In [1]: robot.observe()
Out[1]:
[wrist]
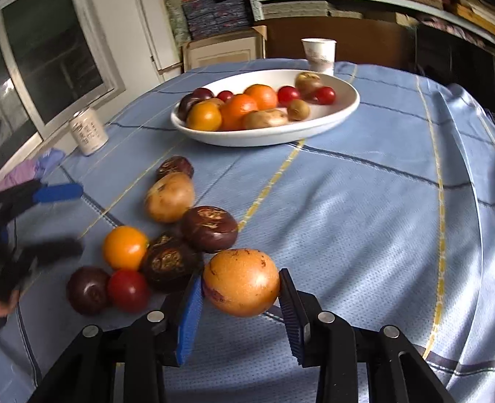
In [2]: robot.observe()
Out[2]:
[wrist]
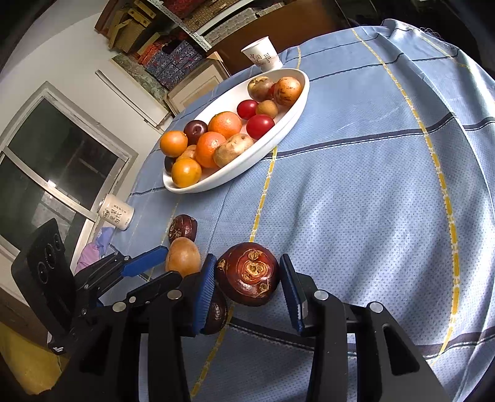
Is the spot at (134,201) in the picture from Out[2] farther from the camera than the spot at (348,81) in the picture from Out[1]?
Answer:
yes
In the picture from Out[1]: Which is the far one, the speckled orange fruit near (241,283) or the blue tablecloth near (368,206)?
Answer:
the blue tablecloth
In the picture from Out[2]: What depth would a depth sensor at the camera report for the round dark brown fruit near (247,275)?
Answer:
approximately 10.9 centimetres
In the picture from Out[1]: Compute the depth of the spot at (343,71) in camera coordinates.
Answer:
approximately 42.5 centimetres
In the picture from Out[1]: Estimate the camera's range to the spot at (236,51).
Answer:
approximately 119.6 centimetres
